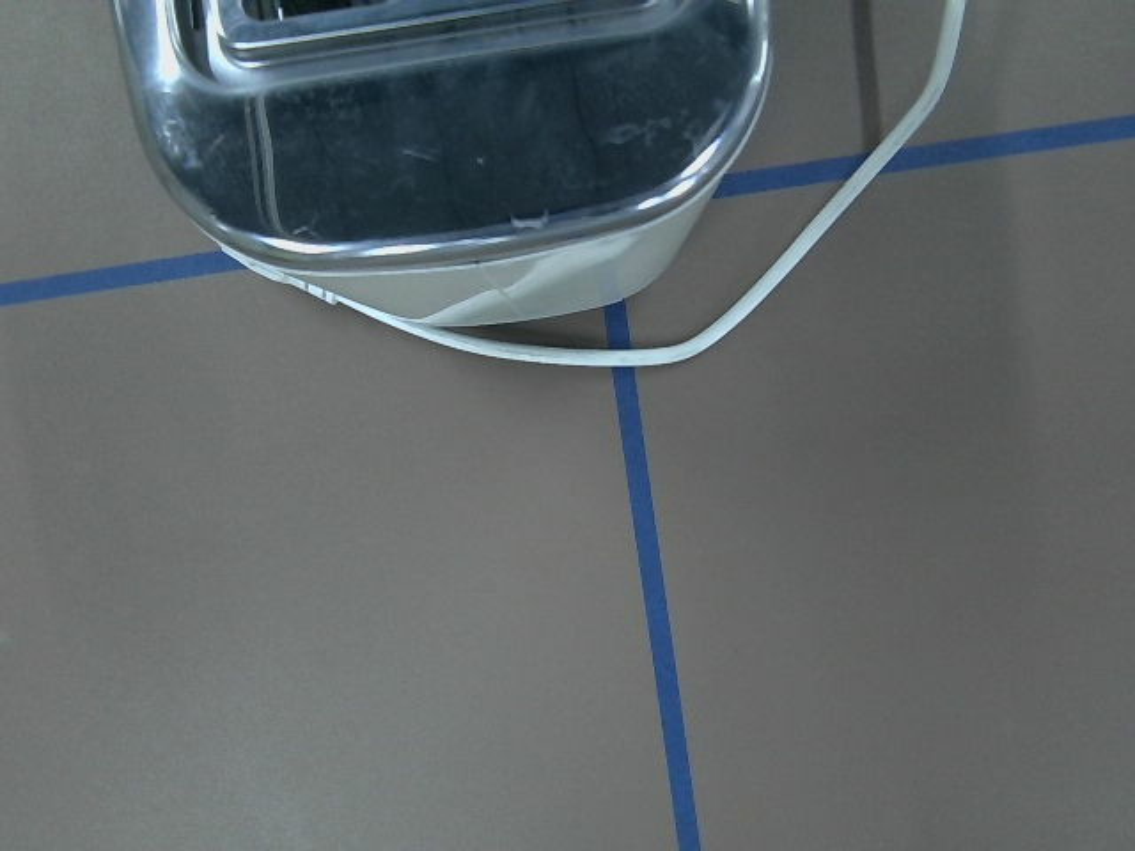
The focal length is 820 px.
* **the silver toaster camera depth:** 187 millimetres.
